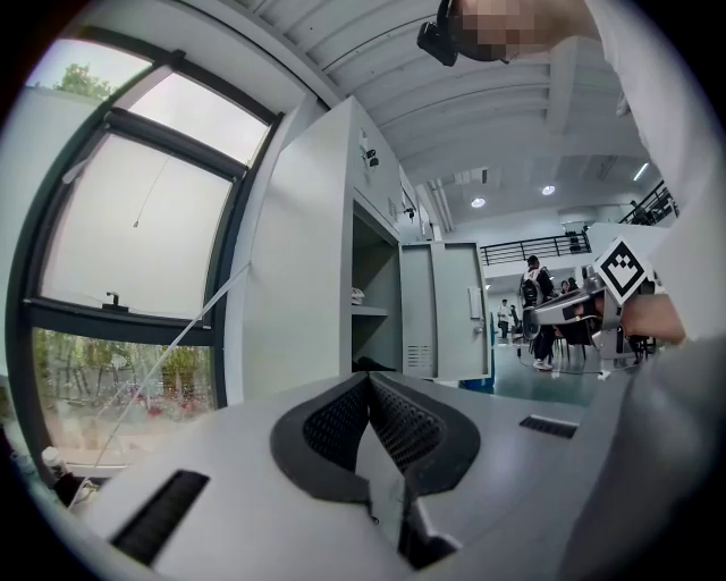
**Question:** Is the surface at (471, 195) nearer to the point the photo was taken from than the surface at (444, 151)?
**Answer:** No.

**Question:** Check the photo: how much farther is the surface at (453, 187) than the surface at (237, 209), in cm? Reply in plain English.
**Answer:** by 360.0 centimeters

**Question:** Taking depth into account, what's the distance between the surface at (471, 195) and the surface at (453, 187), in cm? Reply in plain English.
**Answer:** The distance is about 70.4 centimeters.

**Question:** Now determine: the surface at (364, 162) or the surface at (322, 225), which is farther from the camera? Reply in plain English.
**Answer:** It would be the surface at (364, 162).

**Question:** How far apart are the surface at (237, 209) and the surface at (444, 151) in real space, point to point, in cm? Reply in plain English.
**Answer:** Around 195.5 centimeters, point to point.

